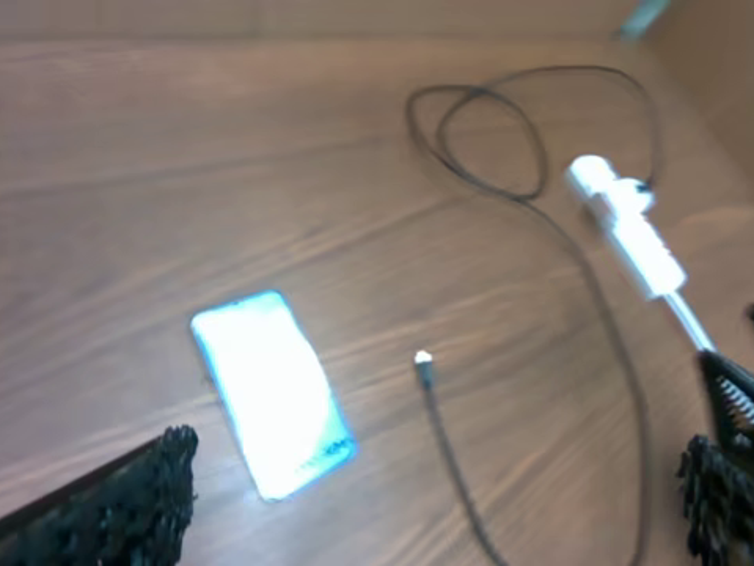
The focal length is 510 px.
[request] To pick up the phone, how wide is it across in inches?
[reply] To fit around the phone, the fingers should spread 3.1 in.
